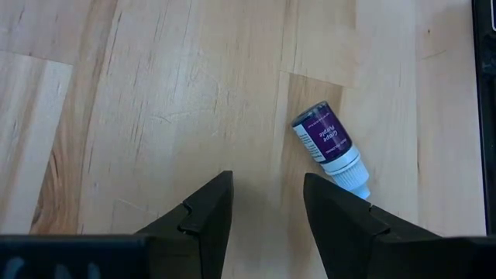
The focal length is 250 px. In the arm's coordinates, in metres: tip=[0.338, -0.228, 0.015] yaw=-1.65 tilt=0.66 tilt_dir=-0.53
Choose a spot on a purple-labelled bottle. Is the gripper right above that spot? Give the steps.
Purple-labelled bottle: pixel (331, 147)
Spot straight below the gripper: (267, 186)
Offset right in the picture ~ 0.022 m
Offset up in the picture ~ 0.016 m
Picture right, in the arm's axes = (cos(yaw), sin(yaw)) = (cos(-1.65), sin(-1.65)) = (-0.079, -0.997)
Picture up, in the arm's axes = (-sin(yaw), cos(yaw)) = (0.997, -0.079)
Move = offset right * picture right + offset up * picture up = 0.022 * (-0.079, -0.997) + 0.016 * (0.997, -0.079) = (0.014, -0.023) m
New position = tip + move = (0.338, -0.228) + (0.014, -0.023) = (0.352, -0.251) m
Distance to move = sqrt(0.014**2 + (-0.023)**2) = 0.027 m
Lined up (within 0.02 m)? 0.027 >= 0.02, so no
